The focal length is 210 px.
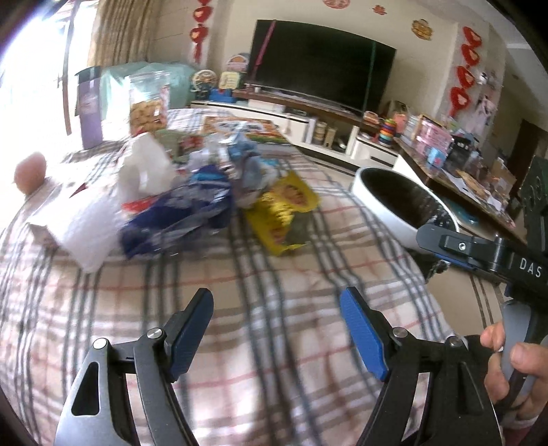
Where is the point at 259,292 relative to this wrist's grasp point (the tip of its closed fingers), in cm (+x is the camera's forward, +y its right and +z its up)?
(1.0, -1.2, -0.4)

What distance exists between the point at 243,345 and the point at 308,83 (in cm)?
190.3

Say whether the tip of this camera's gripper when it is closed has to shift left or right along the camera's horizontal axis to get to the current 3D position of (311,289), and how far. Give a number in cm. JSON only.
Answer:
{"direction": "right", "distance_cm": 2.5}

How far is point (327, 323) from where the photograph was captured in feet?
0.43

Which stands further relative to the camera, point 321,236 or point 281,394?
point 321,236

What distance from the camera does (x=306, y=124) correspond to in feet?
5.01

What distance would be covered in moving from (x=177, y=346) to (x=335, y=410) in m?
0.10

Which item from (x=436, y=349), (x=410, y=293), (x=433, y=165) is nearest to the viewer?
(x=436, y=349)

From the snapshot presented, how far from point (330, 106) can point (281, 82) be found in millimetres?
479

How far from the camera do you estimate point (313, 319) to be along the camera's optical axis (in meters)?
0.13

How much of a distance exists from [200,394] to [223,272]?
86mm

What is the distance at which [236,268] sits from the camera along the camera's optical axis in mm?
152

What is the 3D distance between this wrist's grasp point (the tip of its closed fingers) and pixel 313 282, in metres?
0.04

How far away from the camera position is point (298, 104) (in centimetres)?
145.1

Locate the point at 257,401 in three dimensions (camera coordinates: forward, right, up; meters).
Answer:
(0.088, -0.011, -0.090)

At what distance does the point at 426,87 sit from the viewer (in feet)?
4.00

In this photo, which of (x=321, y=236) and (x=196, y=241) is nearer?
(x=196, y=241)

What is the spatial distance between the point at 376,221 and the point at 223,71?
227.1 cm

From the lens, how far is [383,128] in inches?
54.46

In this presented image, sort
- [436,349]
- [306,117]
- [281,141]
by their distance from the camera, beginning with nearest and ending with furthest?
[436,349], [281,141], [306,117]

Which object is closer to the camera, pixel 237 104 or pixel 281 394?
pixel 281 394

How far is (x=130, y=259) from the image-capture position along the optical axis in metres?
0.14

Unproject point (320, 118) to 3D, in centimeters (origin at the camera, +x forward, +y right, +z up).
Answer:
(159.3, 36.6, 100.6)

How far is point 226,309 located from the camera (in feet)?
0.42

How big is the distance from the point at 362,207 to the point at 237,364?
21.8 centimetres

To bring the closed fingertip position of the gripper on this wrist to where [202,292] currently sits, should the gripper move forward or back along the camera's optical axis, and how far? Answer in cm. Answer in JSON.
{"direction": "back", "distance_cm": 3.4}

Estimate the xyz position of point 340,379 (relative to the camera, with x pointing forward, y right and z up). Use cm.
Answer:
(10.3, 3.9, -8.8)
